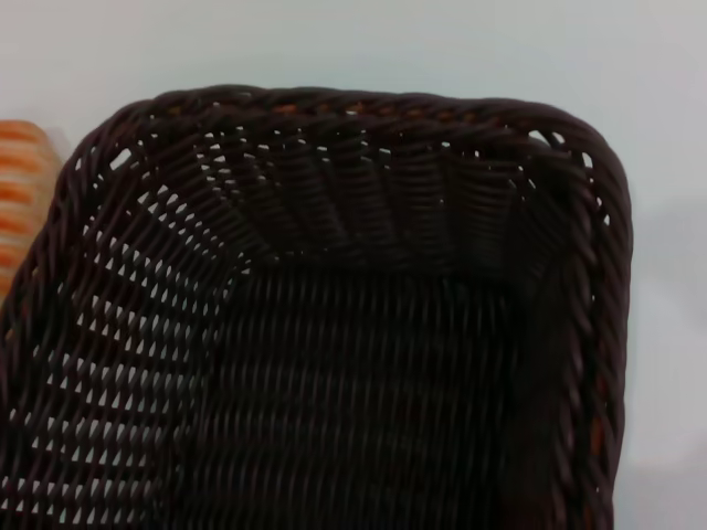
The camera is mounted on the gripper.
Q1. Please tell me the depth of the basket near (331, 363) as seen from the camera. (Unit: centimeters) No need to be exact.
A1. I'd say 28cm.

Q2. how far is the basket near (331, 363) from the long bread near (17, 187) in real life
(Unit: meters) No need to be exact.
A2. roughly 0.18m

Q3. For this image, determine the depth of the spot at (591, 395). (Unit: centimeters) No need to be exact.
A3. Approximately 17cm.

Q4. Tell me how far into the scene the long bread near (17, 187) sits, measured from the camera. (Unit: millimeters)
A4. I'd estimate 333mm.

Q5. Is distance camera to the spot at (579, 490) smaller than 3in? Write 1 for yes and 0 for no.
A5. 0

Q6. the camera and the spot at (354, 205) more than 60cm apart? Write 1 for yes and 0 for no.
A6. 0

